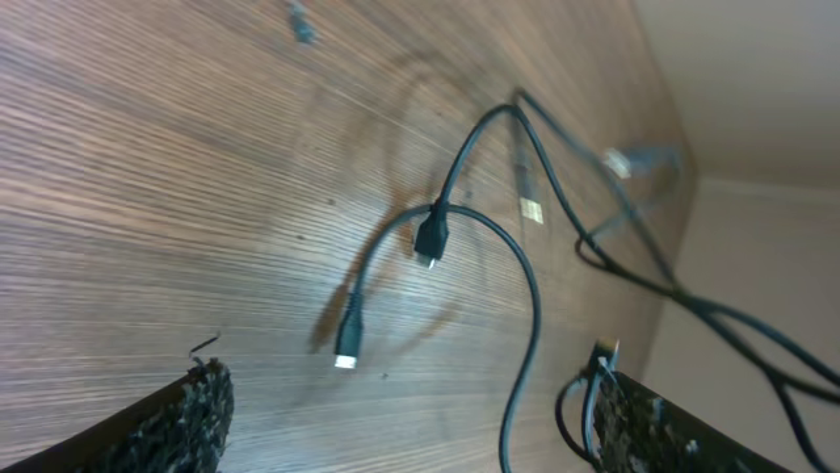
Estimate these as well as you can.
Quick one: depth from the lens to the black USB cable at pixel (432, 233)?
12.0 inches
